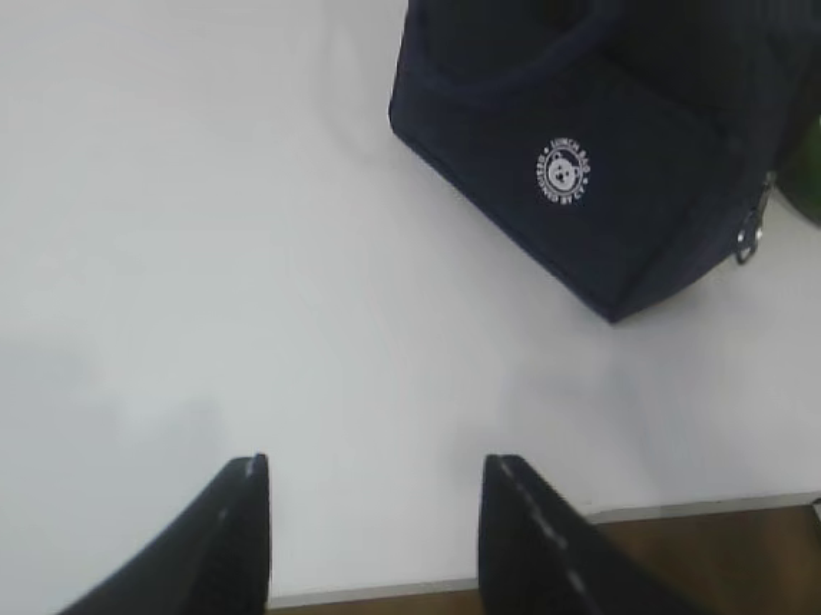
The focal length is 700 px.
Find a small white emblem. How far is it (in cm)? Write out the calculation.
Position in the image: (565, 168)
Edge pixels: (563, 138), (563, 204)
Apparent span = 204 - 138 = 66 px
Actual span ≈ 3.4 cm
Distance = focal length · actual span / apparent span = 700 · 3.4 / 66 = 36.1 cm
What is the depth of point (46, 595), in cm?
27.8
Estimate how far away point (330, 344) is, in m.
0.360
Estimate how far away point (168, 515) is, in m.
0.300
